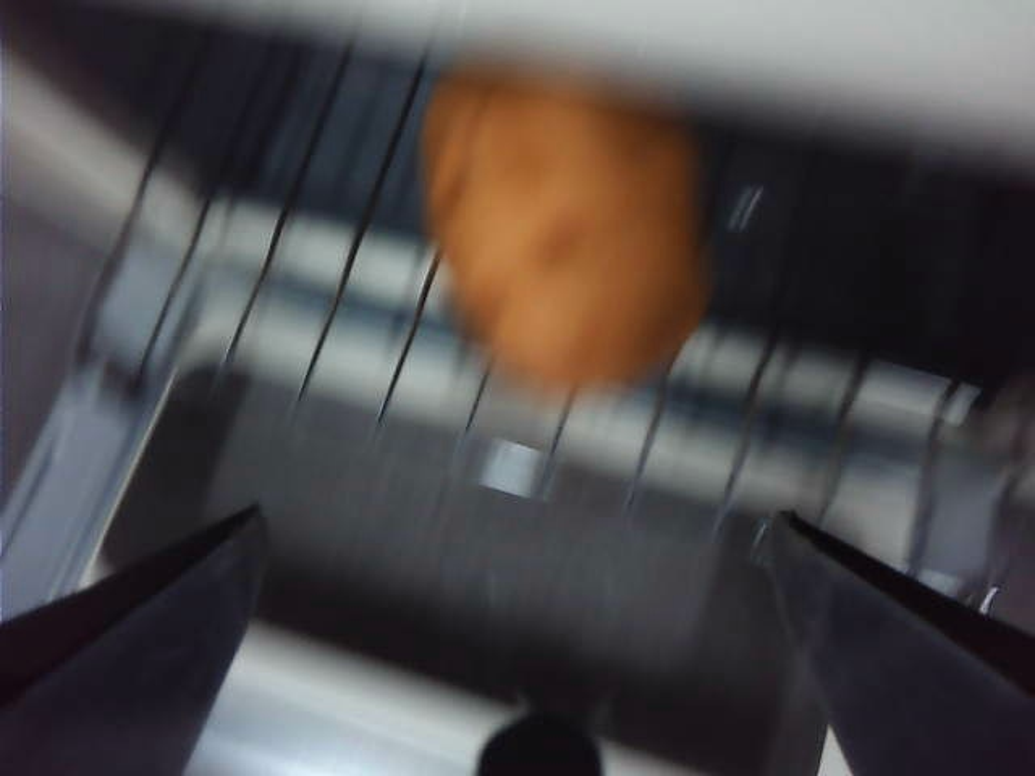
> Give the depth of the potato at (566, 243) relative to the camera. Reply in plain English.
14.8 centimetres or so.
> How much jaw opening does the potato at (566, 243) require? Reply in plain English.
About 6.0 centimetres.
